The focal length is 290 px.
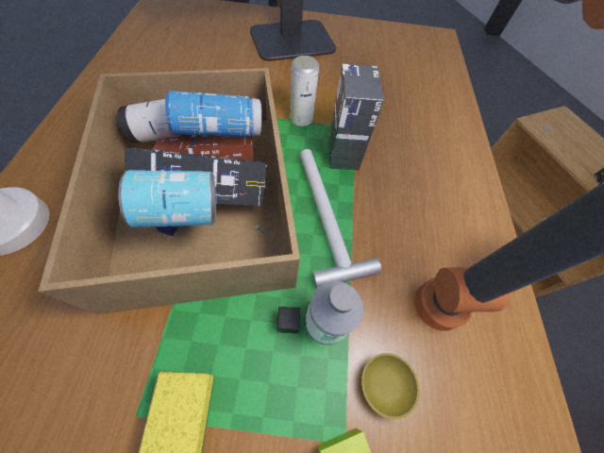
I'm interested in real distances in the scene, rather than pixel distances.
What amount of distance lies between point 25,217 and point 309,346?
49.7cm

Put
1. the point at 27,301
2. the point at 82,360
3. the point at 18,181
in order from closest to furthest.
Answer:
the point at 82,360
the point at 27,301
the point at 18,181

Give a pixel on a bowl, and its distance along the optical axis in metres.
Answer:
(390, 386), 0.406 metres

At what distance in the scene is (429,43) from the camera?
0.863 m

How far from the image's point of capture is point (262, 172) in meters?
0.468

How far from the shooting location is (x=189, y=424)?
339mm

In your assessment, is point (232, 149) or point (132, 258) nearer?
point (132, 258)

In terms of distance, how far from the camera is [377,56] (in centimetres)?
81.4

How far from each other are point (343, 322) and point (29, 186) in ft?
2.024

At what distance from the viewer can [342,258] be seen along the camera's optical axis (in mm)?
472

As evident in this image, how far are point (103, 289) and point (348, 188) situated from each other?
0.432m

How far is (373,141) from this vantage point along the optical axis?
0.648 m

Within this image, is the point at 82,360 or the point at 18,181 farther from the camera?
the point at 18,181

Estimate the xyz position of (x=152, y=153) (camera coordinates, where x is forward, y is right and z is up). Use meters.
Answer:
(0.405, -0.211, 0.103)

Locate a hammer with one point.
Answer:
(333, 234)

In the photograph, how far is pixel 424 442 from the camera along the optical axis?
38.0 cm

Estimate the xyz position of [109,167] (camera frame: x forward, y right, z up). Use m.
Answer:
(0.497, -0.332, 0.102)

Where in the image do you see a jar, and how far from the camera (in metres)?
[212,114], 0.458 metres

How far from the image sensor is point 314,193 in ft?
1.769

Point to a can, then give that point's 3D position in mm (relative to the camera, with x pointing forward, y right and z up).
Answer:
(303, 90), at (568, 3, 270)

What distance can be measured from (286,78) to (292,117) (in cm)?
16.9
